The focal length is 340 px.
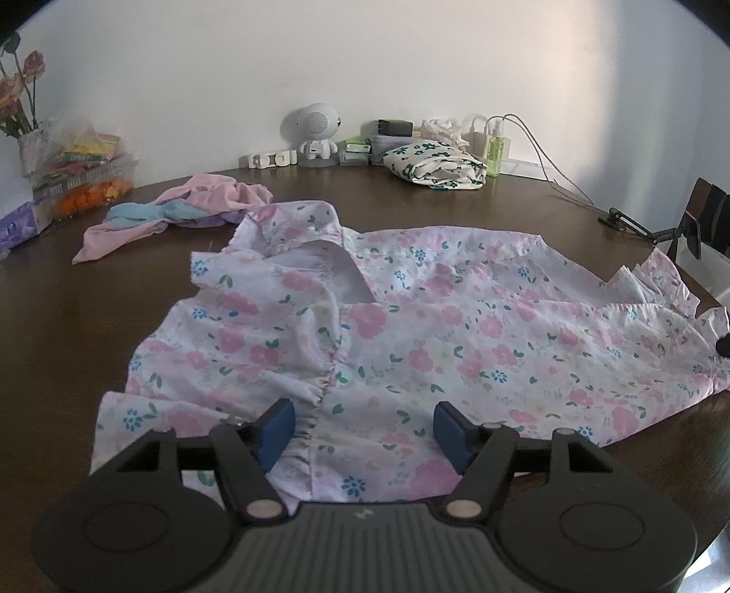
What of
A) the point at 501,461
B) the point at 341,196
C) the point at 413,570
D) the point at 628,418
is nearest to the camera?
the point at 413,570

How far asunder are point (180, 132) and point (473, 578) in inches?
32.84

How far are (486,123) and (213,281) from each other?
2.477ft

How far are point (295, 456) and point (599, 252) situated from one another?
0.442 meters

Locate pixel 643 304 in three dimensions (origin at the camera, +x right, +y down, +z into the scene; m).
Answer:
(0.269, -0.023, 0.244)

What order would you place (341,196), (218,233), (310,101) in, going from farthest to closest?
(310,101), (341,196), (218,233)

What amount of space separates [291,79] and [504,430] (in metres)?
0.744

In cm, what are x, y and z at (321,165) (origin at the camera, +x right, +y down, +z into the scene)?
(-8.6, -32.5, 62.2)

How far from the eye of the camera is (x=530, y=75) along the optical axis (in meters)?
0.571

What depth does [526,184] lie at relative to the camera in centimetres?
60.9

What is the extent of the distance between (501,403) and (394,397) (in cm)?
6.0

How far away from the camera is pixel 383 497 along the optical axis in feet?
0.431

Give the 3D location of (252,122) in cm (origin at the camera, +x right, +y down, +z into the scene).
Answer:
(-24.1, -44.0, 60.3)

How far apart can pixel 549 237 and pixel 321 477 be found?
0.403m

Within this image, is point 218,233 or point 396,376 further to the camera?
point 218,233

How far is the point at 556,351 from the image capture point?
0.677 ft

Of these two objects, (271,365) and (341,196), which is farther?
(341,196)

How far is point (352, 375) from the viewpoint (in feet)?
0.614

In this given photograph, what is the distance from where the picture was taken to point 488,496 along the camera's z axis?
0.063m

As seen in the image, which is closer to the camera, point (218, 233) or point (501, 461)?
point (501, 461)

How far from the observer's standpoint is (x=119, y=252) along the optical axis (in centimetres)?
33.5

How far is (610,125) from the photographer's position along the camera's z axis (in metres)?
0.641

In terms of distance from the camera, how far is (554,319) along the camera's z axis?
0.230m
